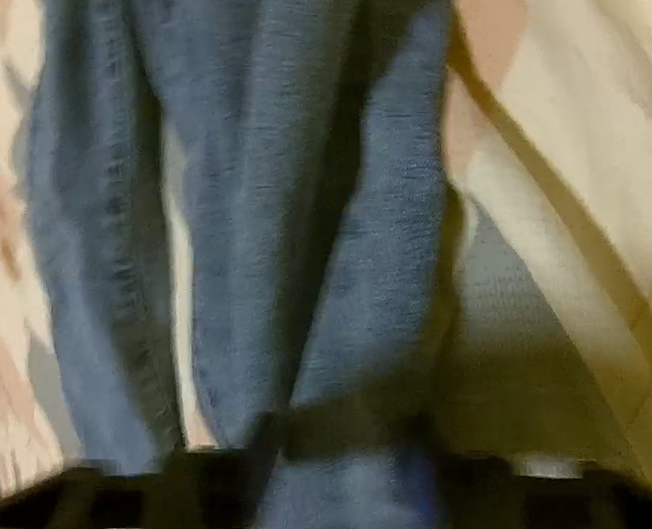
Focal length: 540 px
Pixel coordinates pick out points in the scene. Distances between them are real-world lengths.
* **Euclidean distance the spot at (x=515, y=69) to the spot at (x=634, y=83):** 2.9 centimetres
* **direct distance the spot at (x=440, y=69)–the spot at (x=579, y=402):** 9.1 centimetres
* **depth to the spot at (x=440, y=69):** 11.9 centimetres
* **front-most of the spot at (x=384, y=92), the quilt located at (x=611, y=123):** the quilt located at (x=611, y=123)
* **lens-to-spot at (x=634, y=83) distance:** 9.7 centimetres
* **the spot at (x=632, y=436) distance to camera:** 11.6 centimetres
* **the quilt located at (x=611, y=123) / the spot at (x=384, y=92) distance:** 5.3 centimetres
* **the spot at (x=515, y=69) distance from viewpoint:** 11.6 centimetres
